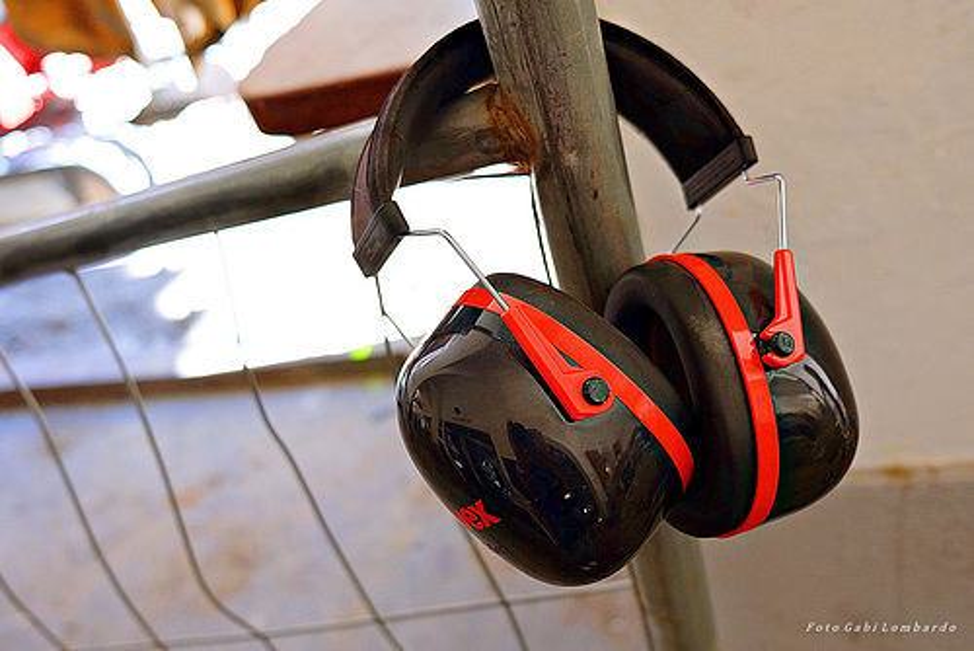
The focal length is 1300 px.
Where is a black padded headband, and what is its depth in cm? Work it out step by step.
Position in the image: (634, 92)
Endpoints: (365, 147), (719, 104)
Size in pixels = sqrt((719 - 365)**2 + (147 - 104)**2) = 357 px
Physical size ~ 14.0 cm
Depth = focal length * physical size / size in pixels = 1300 * 14.0 / 357 = 51.0 cm
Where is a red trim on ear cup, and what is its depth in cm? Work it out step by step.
Position in the image: (750, 384)
Endpoints: (696, 256), (770, 511)
Size in pixels = sqrt((770 - 696)**2 + (511 - 256)**2) = 266 px
Physical size ~ 9.3 cm
Depth = focal length * physical size / size in pixels = 1300 * 9.3 / 266 = 45.5 cm
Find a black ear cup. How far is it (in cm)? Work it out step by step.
Position in the image: (534, 443)
Endpoints: (433, 334), (636, 548)
Size in pixels = sqrt((636 - 433)**2 + (548 - 334)**2) = 295 px
Physical size ~ 10.1 cm
Depth = focal length * physical size / size in pixels = 1300 * 10.1 / 295 = 44.5 cm
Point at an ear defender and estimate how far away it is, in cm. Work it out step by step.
Position in the image: (618, 381)
Endpoints: (423, 57), (719, 533)
Size in pixels = sqrt((719 - 423)**2 + (533 - 57)**2) = 561 px
Physical size ~ 19.7 cm
Depth = focal length * physical size / size in pixels = 1300 * 19.7 / 561 = 45.7 cm
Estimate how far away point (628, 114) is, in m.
0.536
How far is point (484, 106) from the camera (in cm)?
51.9
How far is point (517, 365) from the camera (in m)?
0.442
